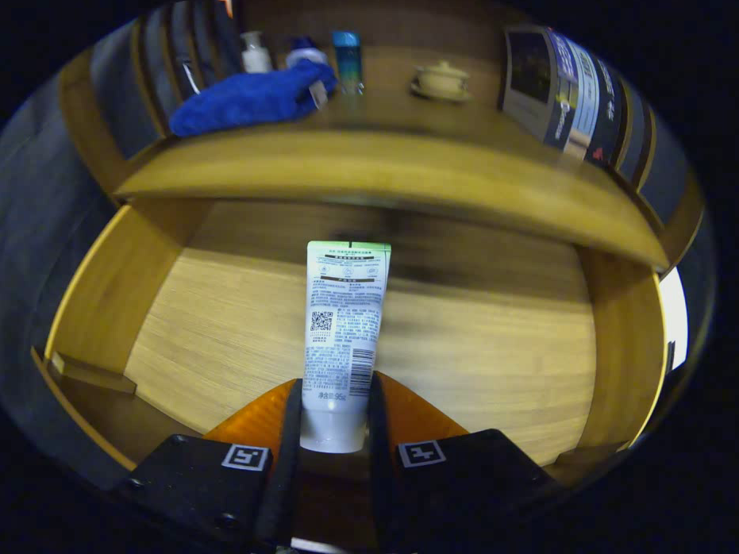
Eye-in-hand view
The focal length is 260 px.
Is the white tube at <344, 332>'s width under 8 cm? yes
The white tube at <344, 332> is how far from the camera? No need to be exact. About 13 cm.
